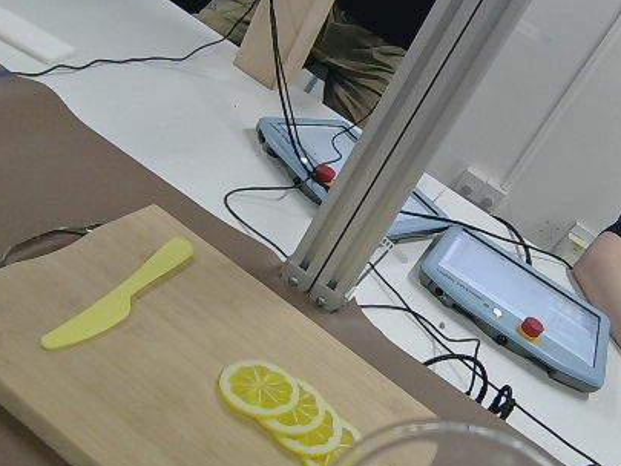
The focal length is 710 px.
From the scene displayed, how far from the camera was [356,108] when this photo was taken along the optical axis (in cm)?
153.4

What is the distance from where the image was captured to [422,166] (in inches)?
23.04

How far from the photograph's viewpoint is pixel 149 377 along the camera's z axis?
19.79 inches

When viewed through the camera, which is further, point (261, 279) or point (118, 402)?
point (261, 279)

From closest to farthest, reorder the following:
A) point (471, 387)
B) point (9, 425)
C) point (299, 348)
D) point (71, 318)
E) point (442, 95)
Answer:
point (9, 425), point (71, 318), point (442, 95), point (299, 348), point (471, 387)

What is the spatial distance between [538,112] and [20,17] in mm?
1771

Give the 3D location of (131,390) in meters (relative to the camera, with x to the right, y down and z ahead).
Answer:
(-0.118, 0.104, 0.488)

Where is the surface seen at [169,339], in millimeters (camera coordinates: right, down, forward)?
(-103, 78, 539)

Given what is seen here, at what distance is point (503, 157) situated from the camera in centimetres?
249.2

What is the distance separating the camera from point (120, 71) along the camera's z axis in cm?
111.5

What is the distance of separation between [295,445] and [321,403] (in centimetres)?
4.3

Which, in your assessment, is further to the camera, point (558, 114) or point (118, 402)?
point (558, 114)

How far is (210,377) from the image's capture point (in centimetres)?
52.6

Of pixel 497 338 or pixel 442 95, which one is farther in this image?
pixel 497 338

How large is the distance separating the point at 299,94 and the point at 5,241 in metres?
0.869

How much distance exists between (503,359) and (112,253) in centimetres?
56.6

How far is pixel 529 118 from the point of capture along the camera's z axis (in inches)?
94.57

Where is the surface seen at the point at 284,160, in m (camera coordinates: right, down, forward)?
(-0.039, -0.110, 1.073)

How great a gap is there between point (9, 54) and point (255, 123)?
14.55 inches

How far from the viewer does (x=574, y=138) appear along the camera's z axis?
236.8cm

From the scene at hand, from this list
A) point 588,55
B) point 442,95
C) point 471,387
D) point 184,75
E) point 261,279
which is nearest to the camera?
point 442,95

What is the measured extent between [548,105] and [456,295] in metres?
1.612

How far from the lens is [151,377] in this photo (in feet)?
1.651
